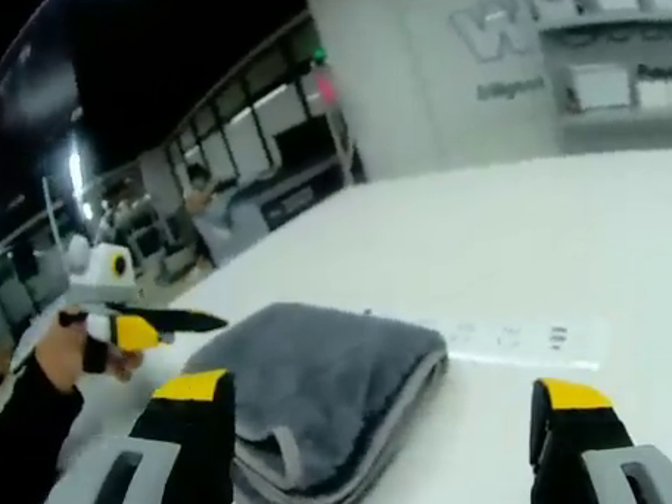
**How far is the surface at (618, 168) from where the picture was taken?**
approx. 40.9 centimetres

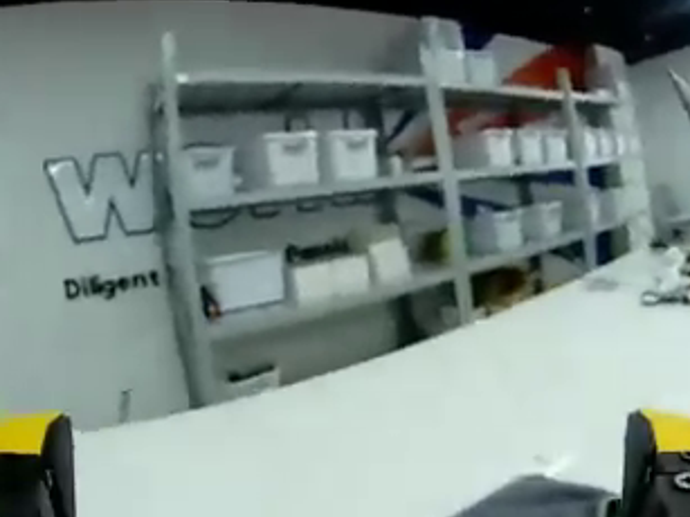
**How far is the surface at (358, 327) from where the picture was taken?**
approx. 315.3 centimetres

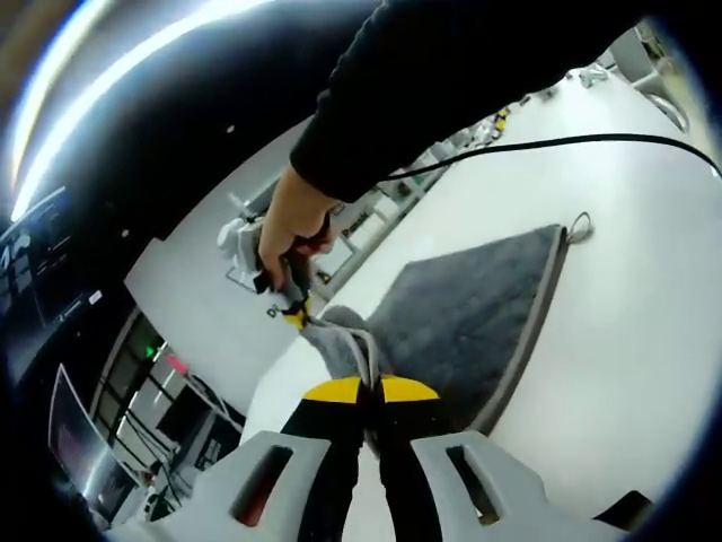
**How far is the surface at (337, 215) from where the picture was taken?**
approx. 287.6 centimetres

